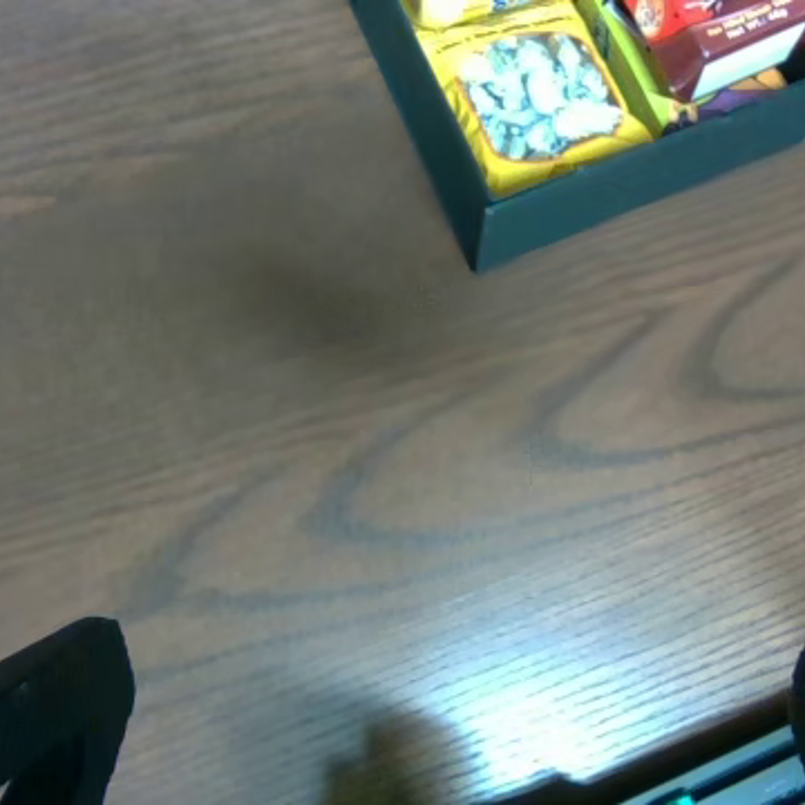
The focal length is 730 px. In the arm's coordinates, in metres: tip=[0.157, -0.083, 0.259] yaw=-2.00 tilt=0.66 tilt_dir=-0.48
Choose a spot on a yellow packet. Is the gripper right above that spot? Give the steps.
Yellow packet: at (535, 99)
Going straight down, the gripper lands at: (432, 581)
Gap right in the picture ≈ 0.049 m
Gap up in the picture ≈ 0.240 m
Picture right, in the arm's axes = (cos(yaw), sin(yaw)) = (cos(-2.00), sin(-2.00)) = (-0.416, -0.909)
Picture up, in the arm's axes = (-sin(yaw), cos(yaw)) = (0.909, -0.416)
Move = gap right × picture right + gap up × picture up = 0.049 × (-0.416, -0.909) + 0.240 × (0.909, -0.416) = (0.198, -0.144) m
Target = tip + move = (0.157, -0.083) + (0.198, -0.144) = (0.355, -0.227) m
Distance to move = √(0.198² + (-0.144)²) = 0.245 m
Lined up (within 0.02 m)? 0.245 ≥ 0.02, so no
